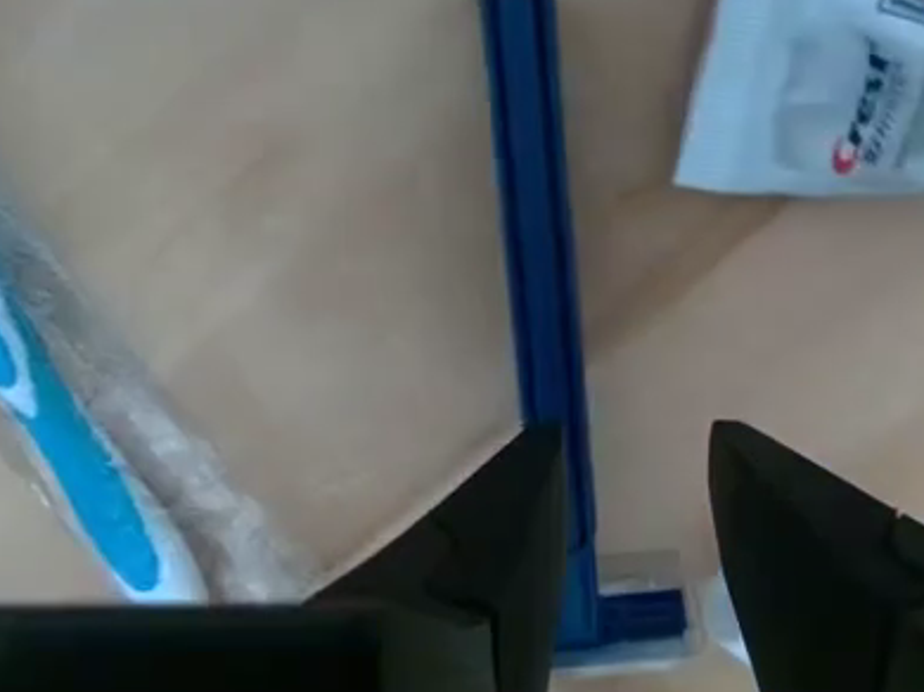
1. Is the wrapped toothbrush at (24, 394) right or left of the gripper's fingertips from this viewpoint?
Left.
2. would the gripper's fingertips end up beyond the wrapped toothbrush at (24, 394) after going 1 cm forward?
No.
